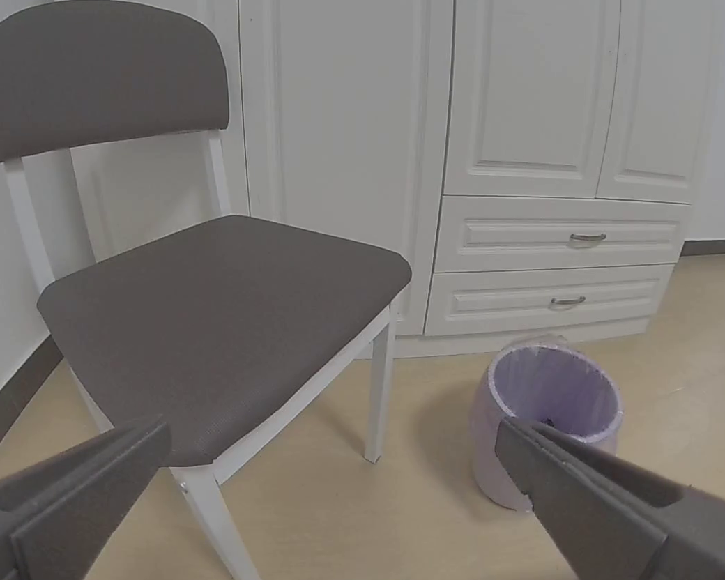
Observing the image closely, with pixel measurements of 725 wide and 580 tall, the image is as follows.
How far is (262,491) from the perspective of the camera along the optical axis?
617mm

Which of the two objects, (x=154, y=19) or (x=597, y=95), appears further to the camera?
(x=597, y=95)

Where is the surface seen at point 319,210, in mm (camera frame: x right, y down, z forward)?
(-87, -161, 721)

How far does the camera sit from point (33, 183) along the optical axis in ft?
2.099

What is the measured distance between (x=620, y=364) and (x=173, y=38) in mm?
1297

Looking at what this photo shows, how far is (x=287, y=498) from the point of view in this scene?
611 mm

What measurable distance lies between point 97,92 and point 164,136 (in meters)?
0.253

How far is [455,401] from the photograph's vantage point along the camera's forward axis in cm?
84.1

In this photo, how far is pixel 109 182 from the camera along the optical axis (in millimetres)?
634

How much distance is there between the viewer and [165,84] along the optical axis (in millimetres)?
440

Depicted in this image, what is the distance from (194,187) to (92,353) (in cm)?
47.5

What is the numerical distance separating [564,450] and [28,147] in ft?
1.796

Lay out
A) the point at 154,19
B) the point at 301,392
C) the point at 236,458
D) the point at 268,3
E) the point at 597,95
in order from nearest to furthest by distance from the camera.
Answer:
the point at 236,458, the point at 301,392, the point at 154,19, the point at 268,3, the point at 597,95

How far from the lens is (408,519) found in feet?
1.934

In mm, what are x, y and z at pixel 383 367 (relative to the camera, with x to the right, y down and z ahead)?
(33, 119, 561)

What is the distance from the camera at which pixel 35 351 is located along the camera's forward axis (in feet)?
2.347

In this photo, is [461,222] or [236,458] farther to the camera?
[461,222]

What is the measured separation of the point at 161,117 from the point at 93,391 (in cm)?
40.6

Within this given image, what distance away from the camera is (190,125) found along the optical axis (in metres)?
0.508

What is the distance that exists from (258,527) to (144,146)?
0.745 m

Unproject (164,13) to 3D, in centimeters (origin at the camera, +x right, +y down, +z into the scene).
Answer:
(-30.1, -41.8, 40.6)

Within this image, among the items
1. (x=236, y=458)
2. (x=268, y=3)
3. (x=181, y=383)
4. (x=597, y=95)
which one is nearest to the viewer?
(x=181, y=383)
